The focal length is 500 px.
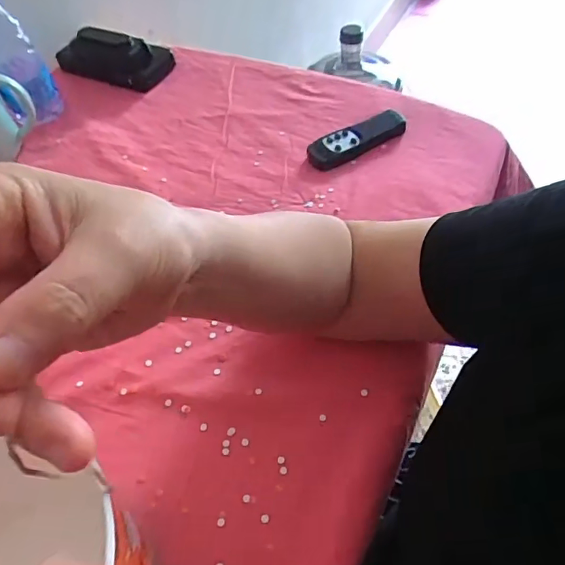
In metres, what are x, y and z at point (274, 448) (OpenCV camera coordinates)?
(-0.006, 0.121, 0.364)

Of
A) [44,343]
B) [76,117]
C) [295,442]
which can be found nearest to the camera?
[44,343]

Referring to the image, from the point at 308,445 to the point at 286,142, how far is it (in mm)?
347

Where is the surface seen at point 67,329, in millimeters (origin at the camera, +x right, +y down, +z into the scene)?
(-58, 13, 135)

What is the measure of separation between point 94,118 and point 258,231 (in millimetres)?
440

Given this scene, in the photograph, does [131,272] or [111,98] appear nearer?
[131,272]

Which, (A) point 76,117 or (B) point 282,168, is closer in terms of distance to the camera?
(B) point 282,168

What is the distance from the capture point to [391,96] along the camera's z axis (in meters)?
0.613

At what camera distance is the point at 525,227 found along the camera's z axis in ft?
1.019

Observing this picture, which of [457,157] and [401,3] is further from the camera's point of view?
[401,3]

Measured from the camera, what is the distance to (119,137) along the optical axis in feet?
1.941

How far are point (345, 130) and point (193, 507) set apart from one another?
407 millimetres

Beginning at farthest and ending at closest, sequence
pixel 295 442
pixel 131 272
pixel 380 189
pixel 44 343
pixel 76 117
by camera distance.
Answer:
pixel 76 117
pixel 380 189
pixel 295 442
pixel 131 272
pixel 44 343

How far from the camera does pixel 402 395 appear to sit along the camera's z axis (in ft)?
1.242

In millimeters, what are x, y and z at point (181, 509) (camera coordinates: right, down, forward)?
(-69, 157, 344)

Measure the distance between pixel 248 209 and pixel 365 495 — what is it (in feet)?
0.963

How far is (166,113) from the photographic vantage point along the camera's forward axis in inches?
24.47

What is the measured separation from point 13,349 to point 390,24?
8.282ft

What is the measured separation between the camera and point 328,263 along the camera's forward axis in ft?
1.109

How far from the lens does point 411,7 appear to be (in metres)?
2.431

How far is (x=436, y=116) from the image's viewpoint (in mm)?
581

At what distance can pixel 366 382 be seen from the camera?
385 millimetres

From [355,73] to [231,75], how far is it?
843 mm
